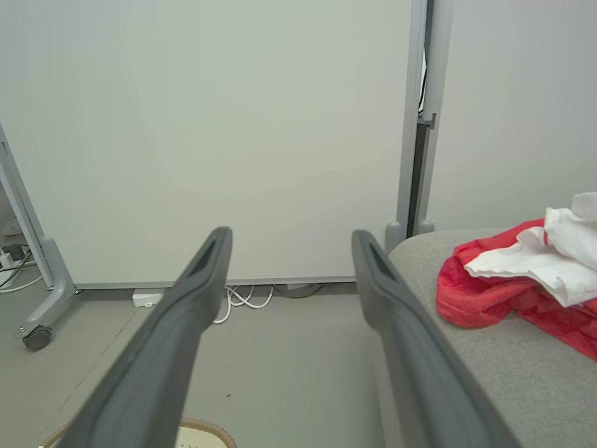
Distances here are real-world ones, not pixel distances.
As the crow flies, point (45,134) to point (300,357) is 81.3 cm.
Measured point to point, point (571,72) and point (183,18) are 80.6 cm apart.
Between point (300,357) and point (286,247), the greater distance from the camera belongs to point (286,247).
The camera's distance to point (571,72) comes out to 60.7 cm.
By my estimate, point (183,18) is 59.9 cm from the camera.
Point (84,373) is at a depth of 69.7 cm.
